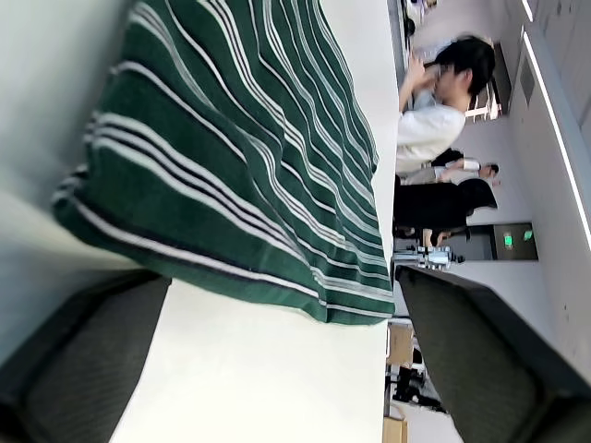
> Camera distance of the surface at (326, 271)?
Estimated at 23.0 cm.
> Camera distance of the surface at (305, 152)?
Estimated at 20.3 cm.
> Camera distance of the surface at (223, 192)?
Estimated at 11.5 cm.
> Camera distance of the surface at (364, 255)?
Estimated at 30.0 cm.
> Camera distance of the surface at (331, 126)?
Estimated at 25.3 cm.
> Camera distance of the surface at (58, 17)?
Estimated at 8.2 cm.
